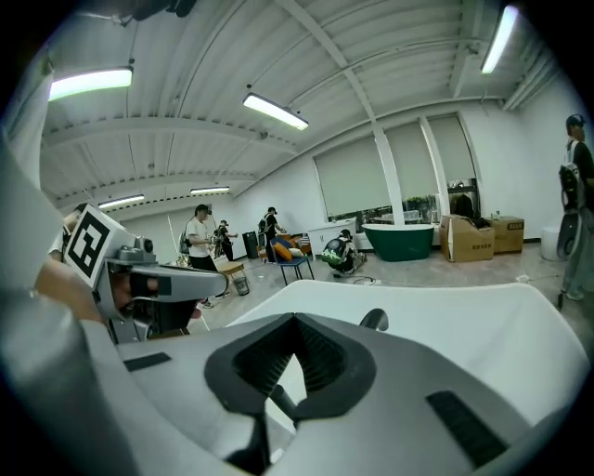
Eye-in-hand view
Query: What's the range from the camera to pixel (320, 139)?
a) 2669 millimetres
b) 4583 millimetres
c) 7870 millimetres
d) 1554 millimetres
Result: a
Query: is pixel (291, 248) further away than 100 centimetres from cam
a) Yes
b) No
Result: a
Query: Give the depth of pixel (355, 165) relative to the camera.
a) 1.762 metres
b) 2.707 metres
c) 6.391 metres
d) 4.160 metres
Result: b
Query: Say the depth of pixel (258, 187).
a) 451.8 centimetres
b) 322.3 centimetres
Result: a
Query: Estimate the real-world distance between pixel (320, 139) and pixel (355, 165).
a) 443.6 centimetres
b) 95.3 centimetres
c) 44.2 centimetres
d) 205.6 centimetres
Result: b
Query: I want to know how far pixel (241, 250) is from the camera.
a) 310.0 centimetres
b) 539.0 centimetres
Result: b
